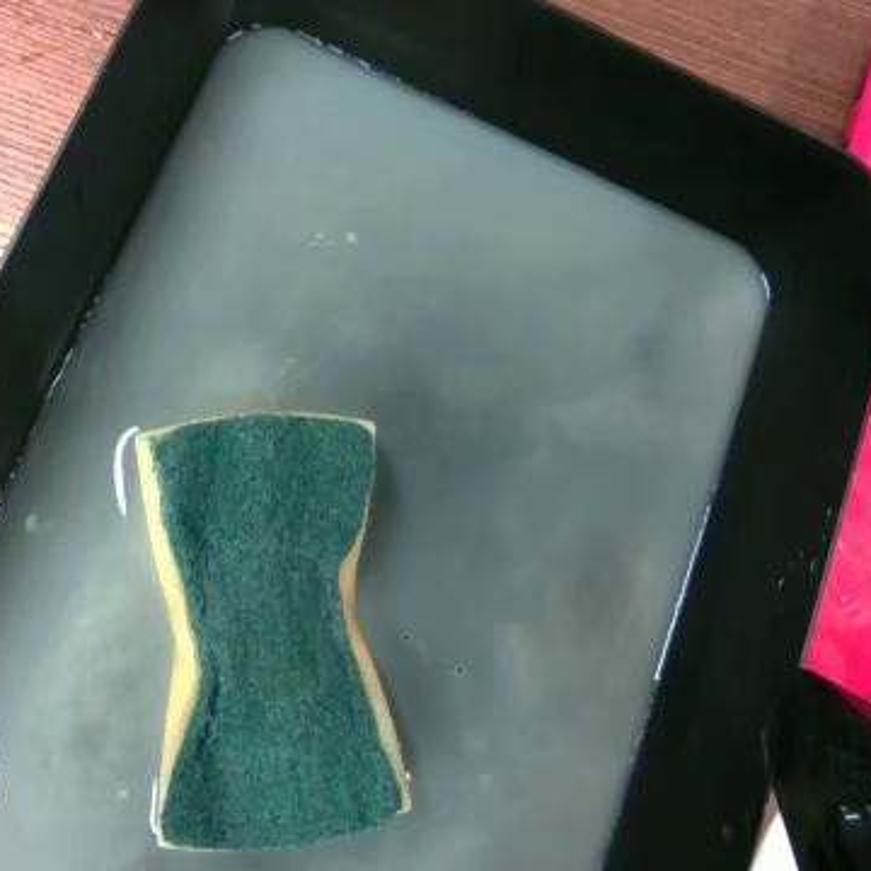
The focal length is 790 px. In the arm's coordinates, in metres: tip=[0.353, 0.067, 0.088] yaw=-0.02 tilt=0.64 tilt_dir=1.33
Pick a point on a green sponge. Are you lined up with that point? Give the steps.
Green sponge: pixel (284, 770)
Going straight down, the gripper lands at: (318, 650)
Error right in the image ≈ -0.008 m
Error up in the image ≈ -0.024 m
Image right, in the arm's axes = (cos(yaw), sin(yaw)) = (cos(-0.02), sin(-0.02)) = (1.000, -0.020)
Image up, in the arm's axes = (-sin(yaw), cos(yaw)) = (0.020, 1.000)
Move = error right × image right + error up × image up = -0.008 × (1.000, -0.020) + (-0.024) × (0.020, 1.000) = (-0.008, -0.024) m
Target = tip + move = (0.353, 0.067) + (-0.008, -0.024) = (0.345, 0.043) m
Distance to move = √((-0.008)² + (-0.024)²) = 0.025 m
Lined up (within 0.02 m)? 0.025 ≥ 0.02, so no
